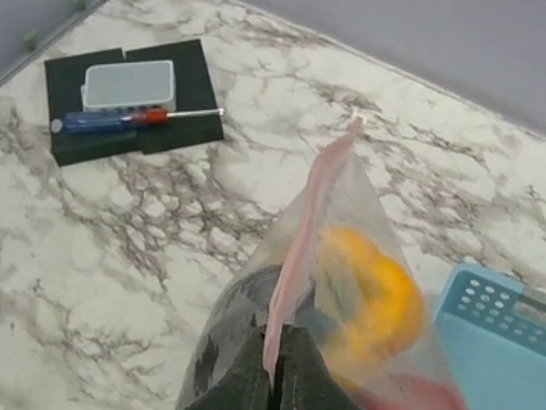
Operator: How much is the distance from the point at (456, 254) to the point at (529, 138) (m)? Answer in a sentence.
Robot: Going straight from the point at (456, 254) to the point at (529, 138) covers 0.205 m.
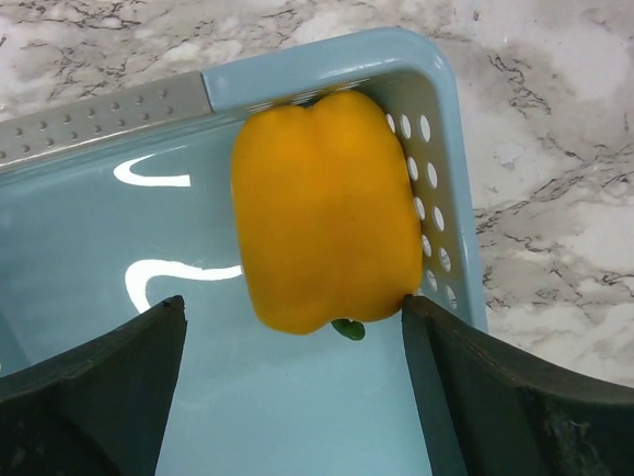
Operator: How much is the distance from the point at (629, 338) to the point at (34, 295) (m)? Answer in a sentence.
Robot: Going straight from the point at (629, 338) to the point at (34, 295) covers 0.332 m.
